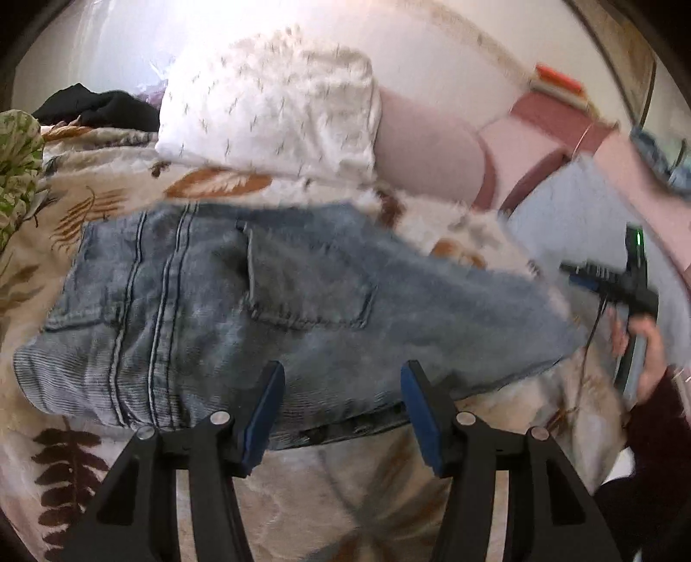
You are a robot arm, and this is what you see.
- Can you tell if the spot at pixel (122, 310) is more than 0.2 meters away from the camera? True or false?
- False
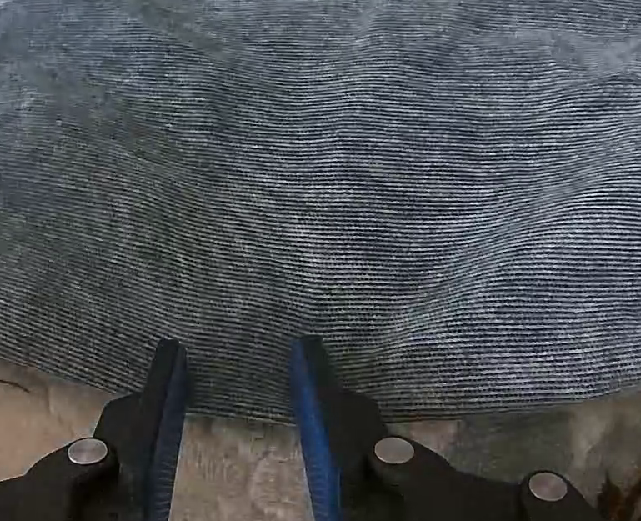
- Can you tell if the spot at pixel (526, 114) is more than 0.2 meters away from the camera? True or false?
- False
